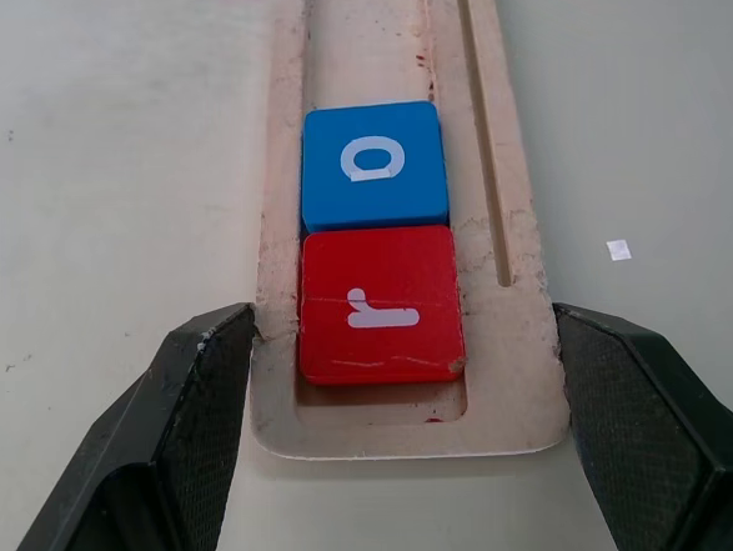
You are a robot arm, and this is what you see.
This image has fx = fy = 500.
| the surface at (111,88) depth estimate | 14 cm |
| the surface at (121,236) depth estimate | 12 cm |
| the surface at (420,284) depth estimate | 10 cm |
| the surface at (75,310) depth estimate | 11 cm |
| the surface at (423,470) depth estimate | 9 cm |
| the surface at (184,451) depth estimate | 6 cm |
